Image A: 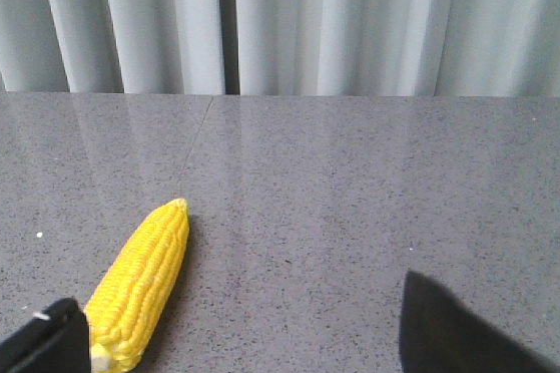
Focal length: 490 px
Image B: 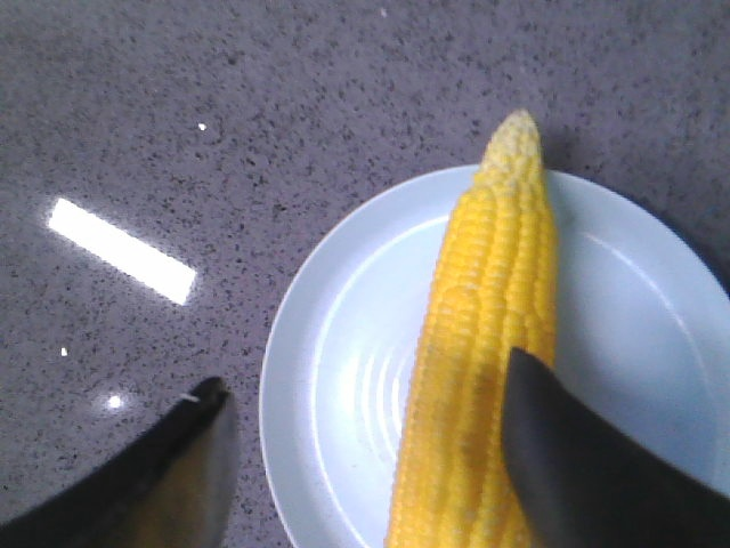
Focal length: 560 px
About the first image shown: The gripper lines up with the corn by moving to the left.
